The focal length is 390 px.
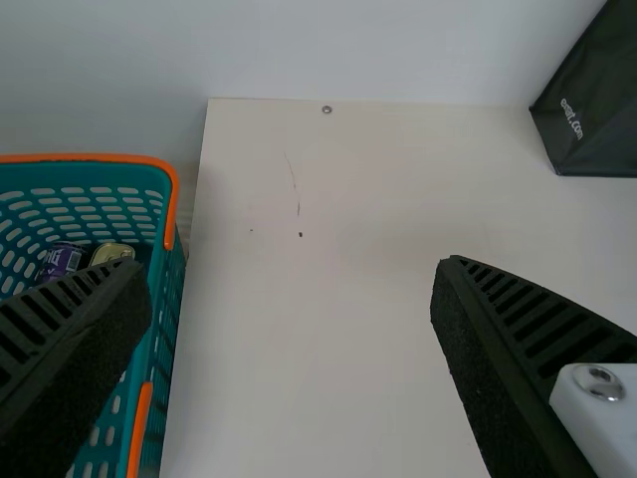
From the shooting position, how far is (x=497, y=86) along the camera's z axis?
551 millimetres

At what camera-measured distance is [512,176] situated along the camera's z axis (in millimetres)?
512

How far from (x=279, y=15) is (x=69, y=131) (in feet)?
1.234

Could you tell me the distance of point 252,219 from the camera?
45.5 centimetres

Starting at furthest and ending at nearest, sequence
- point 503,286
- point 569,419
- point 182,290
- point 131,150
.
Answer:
1. point 131,150
2. point 182,290
3. point 503,286
4. point 569,419

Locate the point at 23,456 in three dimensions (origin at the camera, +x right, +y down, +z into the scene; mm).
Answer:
(-49, 37, 64)

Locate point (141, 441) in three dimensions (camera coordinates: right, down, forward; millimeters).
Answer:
(-128, 151, 278)

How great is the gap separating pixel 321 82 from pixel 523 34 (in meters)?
0.262

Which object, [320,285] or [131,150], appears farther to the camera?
[131,150]

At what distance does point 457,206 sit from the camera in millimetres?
482

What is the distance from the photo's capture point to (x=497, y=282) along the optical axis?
0.097 meters

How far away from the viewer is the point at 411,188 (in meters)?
0.491

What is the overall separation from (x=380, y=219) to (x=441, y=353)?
164 mm

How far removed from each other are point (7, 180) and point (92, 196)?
0.277 ft

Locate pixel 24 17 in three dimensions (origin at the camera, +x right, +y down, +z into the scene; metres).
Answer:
(-0.337, -0.247, 0.443)

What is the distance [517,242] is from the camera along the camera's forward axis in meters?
0.462

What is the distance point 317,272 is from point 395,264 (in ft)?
0.294

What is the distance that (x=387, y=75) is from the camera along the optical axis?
529 mm

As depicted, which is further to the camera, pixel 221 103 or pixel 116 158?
pixel 221 103

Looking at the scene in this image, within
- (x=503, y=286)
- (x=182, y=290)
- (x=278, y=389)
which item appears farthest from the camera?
(x=182, y=290)

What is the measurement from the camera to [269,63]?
1.658 ft

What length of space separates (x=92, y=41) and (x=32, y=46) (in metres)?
0.075
